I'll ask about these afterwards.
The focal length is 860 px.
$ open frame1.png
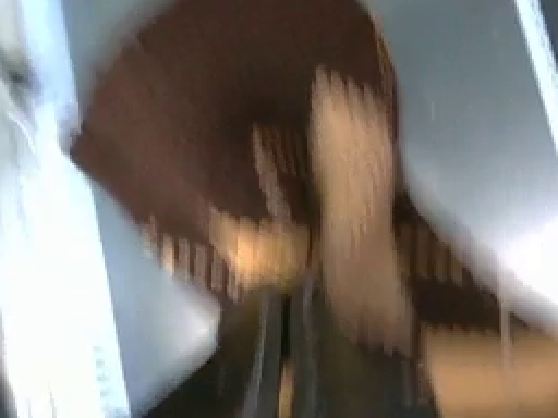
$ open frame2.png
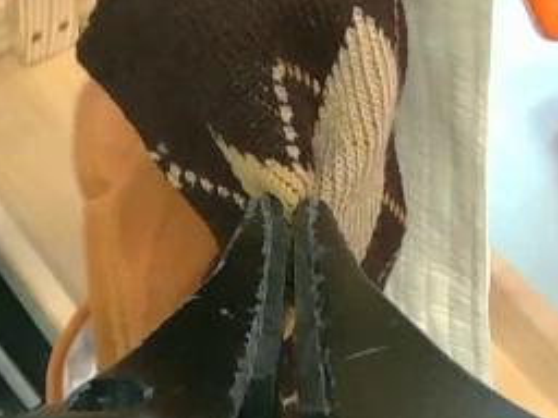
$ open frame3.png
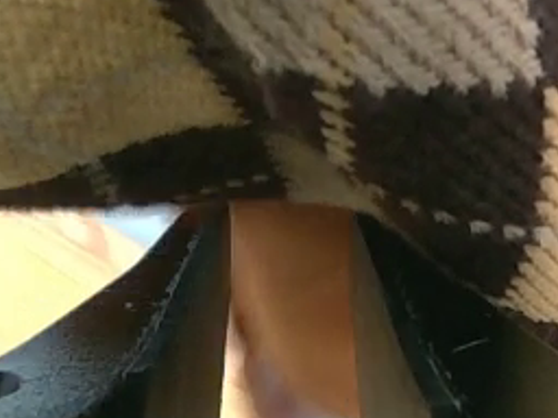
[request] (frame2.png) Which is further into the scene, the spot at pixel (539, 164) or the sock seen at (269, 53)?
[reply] The spot at pixel (539, 164).
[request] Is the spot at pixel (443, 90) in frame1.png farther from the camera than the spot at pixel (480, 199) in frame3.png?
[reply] Yes.
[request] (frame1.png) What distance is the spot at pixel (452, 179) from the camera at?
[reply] Around 43.7 centimetres.
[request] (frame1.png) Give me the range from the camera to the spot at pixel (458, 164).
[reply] Around 43.6 centimetres.
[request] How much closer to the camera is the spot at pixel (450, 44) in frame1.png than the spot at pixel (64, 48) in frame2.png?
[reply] 16.9 centimetres.
